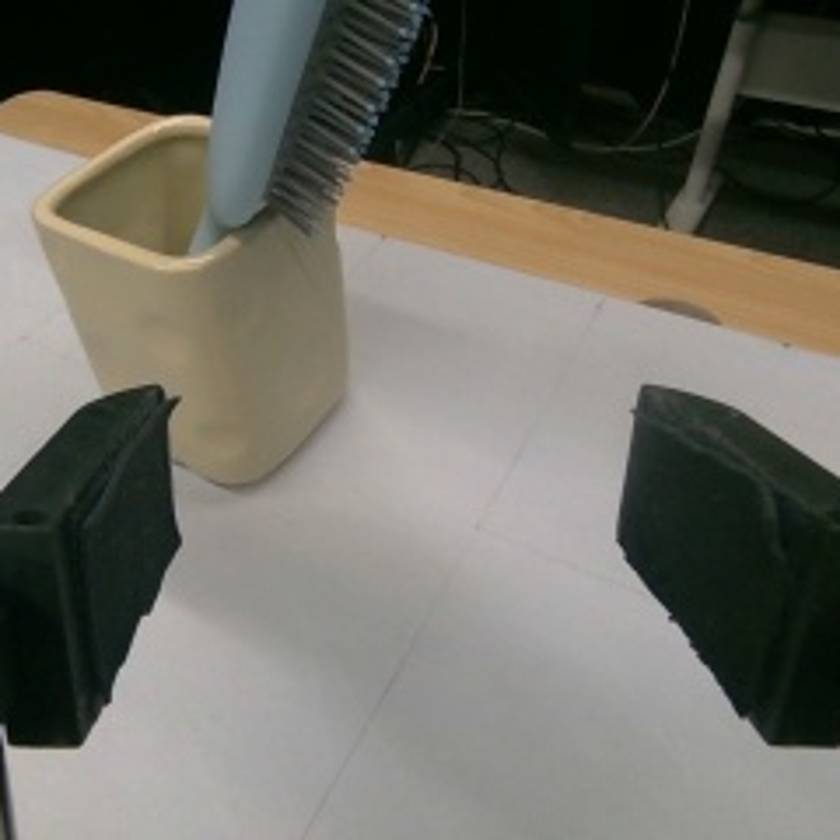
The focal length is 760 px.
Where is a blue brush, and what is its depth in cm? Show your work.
Position in the image: (274, 92)
Edges: (213, 107), (368, 138)
Size in the image = sqrt((368 - 213)^2 + (138 - 107)^2) = 158 px
Physical size ≈ 4.0 cm
Depth = focal length * physical size / size in the image = 760 * 4.0 / 158 = 19.2 cm
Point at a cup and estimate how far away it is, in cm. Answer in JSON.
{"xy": [201, 323], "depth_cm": 23.1}
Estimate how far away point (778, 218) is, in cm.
153.7
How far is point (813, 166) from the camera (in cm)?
166.5
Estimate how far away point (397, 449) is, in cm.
30.5
